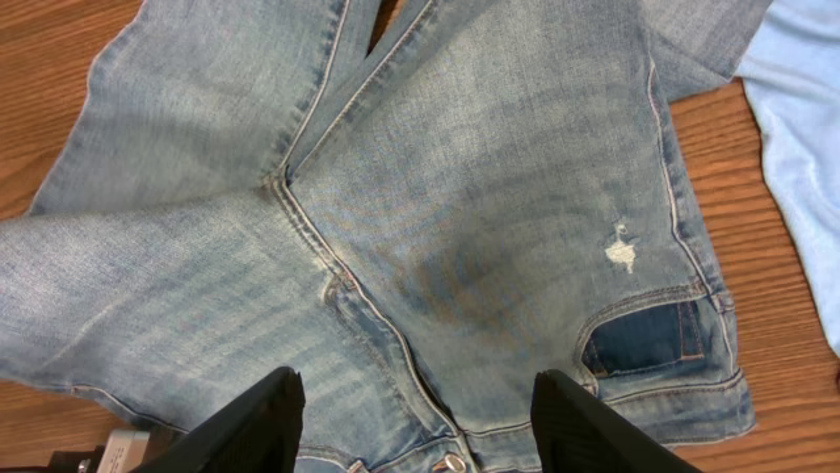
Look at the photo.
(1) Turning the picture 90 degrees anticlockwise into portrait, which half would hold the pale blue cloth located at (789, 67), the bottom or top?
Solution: top
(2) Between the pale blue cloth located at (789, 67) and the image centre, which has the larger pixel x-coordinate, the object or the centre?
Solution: the object
